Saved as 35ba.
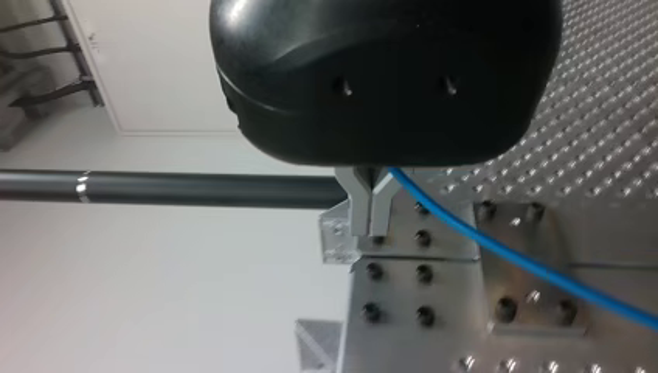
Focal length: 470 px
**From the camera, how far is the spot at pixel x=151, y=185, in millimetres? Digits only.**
419

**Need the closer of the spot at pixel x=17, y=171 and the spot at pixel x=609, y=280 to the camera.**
spot at pixel x=609, y=280

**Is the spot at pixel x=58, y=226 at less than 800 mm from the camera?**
No.

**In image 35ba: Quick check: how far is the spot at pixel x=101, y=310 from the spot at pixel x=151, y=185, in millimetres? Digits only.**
884

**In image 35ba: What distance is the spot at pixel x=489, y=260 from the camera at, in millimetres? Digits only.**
284

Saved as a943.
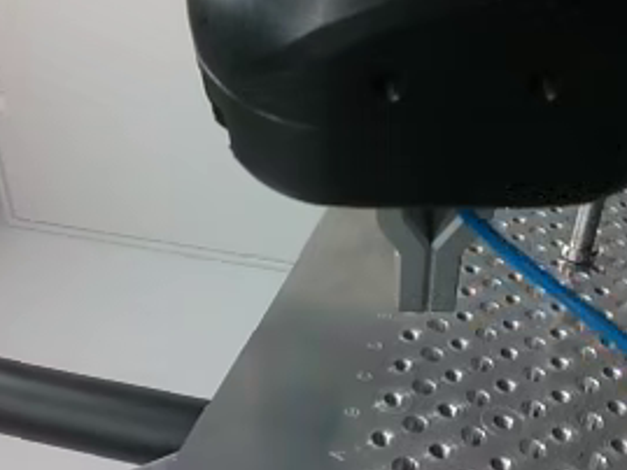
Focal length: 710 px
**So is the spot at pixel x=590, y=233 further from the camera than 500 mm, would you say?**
No.

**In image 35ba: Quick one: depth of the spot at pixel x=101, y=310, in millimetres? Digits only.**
1154

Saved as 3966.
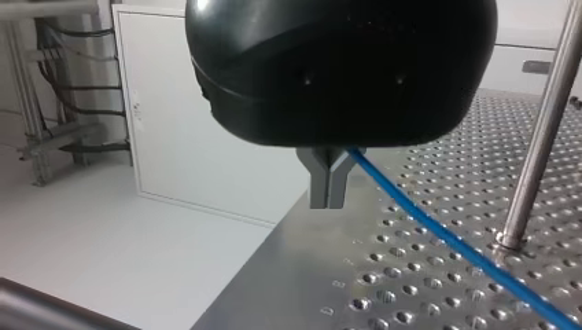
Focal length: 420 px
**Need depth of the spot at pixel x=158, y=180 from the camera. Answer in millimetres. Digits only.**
1610

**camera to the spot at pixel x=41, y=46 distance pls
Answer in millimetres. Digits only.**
1628

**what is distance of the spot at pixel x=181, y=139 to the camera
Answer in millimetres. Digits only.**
1486

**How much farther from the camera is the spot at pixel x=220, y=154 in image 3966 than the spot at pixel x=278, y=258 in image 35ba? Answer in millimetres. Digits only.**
204

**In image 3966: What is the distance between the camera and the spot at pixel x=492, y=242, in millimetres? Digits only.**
247

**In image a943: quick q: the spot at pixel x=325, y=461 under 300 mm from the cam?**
Yes.

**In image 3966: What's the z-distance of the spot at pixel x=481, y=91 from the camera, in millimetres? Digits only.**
632

